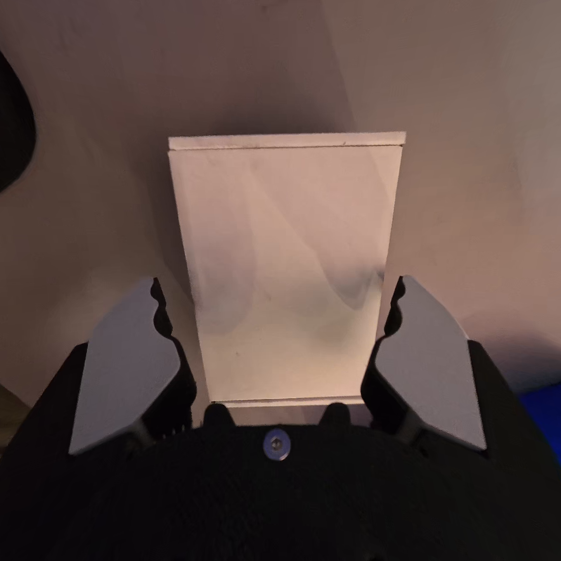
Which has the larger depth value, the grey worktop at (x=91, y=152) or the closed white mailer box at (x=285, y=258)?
grey worktop
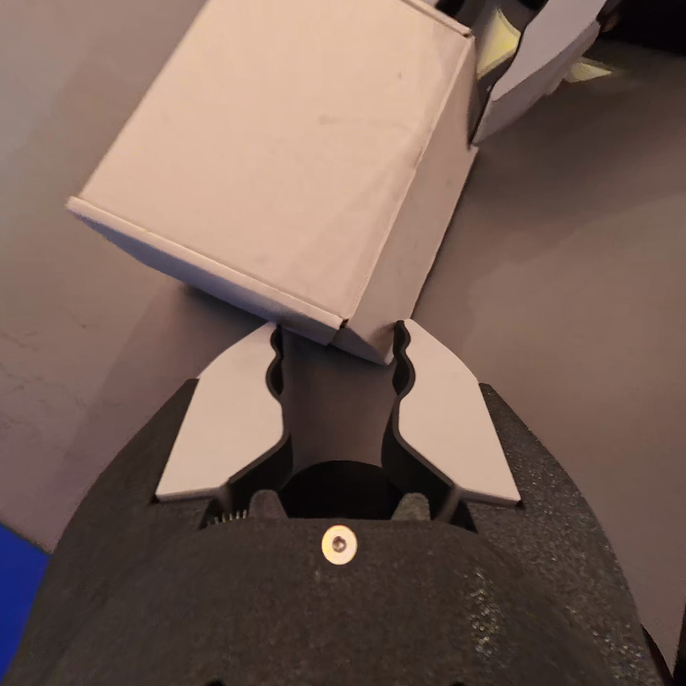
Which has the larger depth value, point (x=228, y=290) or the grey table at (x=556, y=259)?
grey table at (x=556, y=259)
